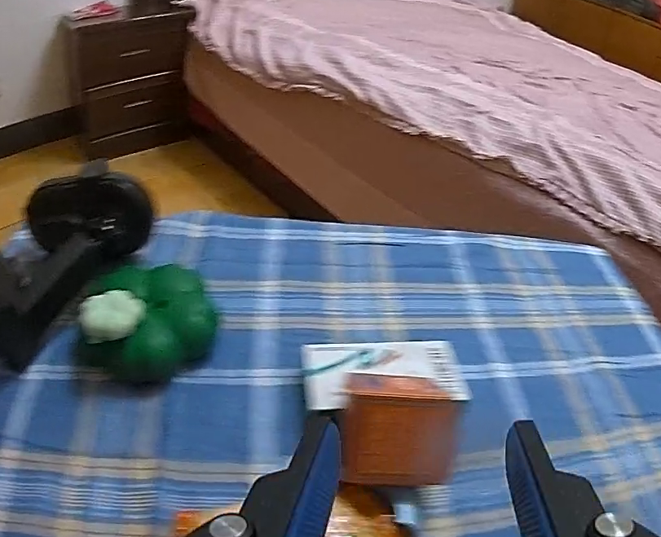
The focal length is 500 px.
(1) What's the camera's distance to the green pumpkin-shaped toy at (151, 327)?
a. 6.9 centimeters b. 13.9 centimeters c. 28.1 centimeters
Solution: c
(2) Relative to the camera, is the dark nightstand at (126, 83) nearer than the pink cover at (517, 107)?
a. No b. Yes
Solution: a
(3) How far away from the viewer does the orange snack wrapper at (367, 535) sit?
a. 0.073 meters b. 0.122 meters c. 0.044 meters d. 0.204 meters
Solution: d
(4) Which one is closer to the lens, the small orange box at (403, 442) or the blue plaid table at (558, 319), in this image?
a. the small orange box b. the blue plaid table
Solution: a
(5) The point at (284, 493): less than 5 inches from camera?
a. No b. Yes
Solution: b
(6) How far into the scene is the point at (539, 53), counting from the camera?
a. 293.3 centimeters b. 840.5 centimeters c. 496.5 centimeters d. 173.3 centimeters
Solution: d
